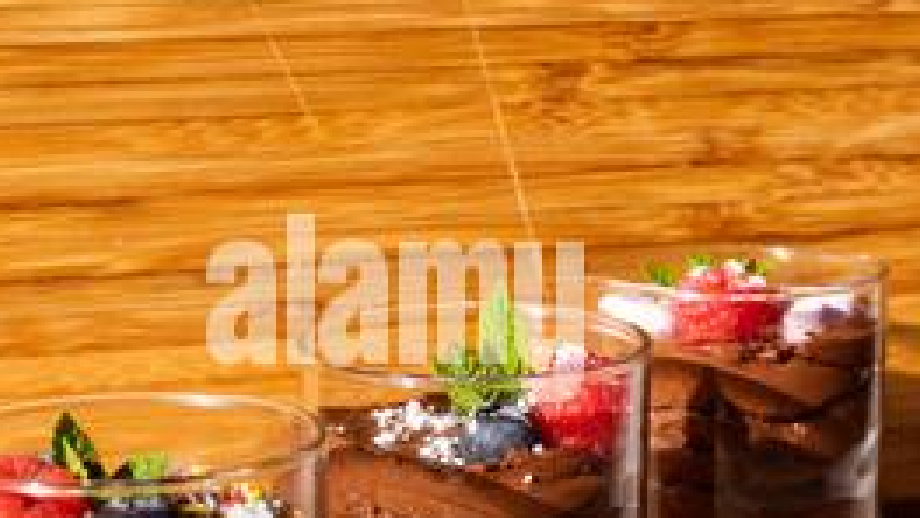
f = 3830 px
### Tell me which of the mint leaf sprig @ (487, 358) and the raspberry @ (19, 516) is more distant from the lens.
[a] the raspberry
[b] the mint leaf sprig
b

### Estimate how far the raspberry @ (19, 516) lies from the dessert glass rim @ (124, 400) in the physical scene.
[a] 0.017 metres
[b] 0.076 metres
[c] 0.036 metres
b

